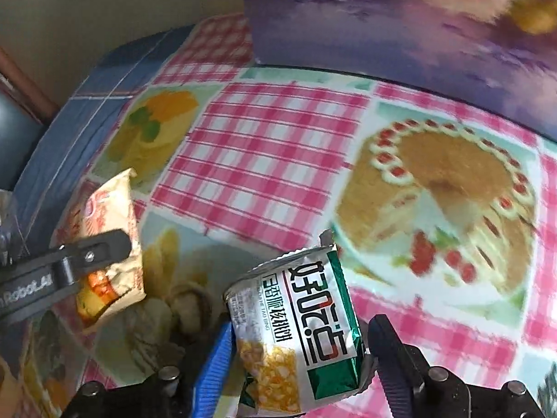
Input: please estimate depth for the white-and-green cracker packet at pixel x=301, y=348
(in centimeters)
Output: 10.2 centimeters
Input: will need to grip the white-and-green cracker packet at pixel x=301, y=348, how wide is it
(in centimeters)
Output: 4.8 centimeters
